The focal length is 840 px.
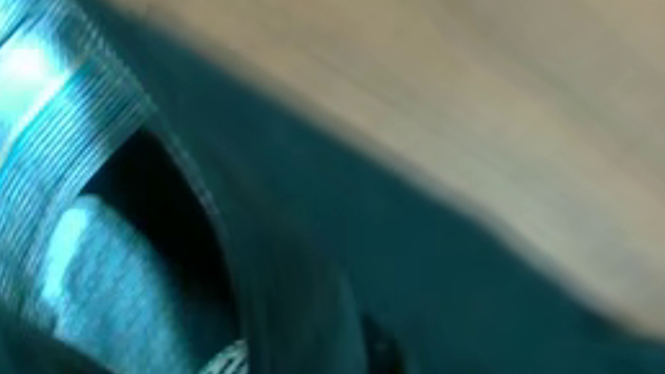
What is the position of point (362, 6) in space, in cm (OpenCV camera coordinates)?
(1.0, -6.7, 31.4)

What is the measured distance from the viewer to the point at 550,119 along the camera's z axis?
1.233 ft

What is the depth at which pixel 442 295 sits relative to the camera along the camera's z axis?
13.51 inches

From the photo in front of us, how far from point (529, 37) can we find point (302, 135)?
12.4 centimetres

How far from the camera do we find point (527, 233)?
14.60 inches

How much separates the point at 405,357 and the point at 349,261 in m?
0.048

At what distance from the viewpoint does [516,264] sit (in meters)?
0.366

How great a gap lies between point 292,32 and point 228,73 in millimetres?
31

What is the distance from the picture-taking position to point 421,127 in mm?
333

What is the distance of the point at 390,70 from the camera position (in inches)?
12.73

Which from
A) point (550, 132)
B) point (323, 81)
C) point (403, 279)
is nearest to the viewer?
point (323, 81)

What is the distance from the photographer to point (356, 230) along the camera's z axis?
0.318 meters

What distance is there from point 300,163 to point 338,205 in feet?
0.077

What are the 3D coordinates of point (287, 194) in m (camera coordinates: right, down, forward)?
(-0.017, 0.003, 0.300)

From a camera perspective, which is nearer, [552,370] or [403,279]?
[403,279]

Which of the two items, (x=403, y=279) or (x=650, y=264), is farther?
(x=650, y=264)

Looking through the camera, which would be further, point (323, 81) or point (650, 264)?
point (650, 264)

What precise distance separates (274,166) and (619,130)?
18.8cm

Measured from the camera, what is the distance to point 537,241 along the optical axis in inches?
14.73

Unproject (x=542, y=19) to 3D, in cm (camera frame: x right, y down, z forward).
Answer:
(8.9, -7.2, 37.1)

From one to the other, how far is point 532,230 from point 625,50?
101mm

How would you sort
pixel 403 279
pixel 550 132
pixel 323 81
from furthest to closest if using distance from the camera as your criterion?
pixel 550 132
pixel 403 279
pixel 323 81

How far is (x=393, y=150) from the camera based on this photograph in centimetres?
32.5
